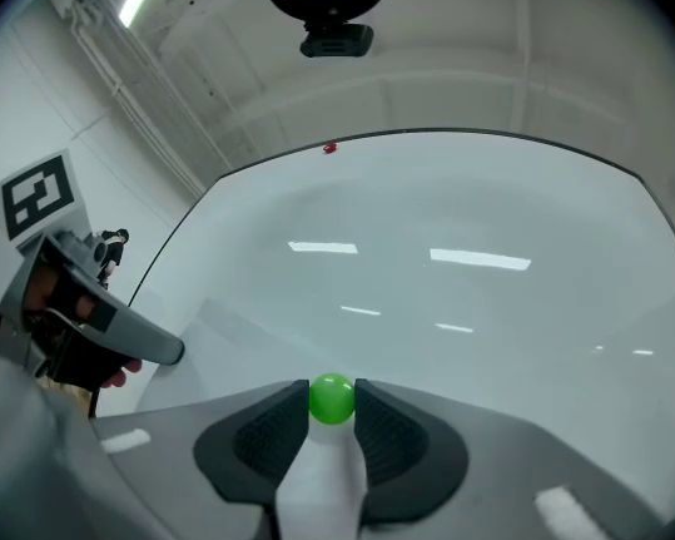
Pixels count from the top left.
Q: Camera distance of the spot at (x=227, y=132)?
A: It's about 244.7 cm away.
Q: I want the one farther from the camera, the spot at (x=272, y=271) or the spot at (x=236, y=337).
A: The spot at (x=272, y=271), I'd say.
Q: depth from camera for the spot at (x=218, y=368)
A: Roughly 16.5 cm.
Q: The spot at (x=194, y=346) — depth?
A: I'd estimate 19.3 cm.
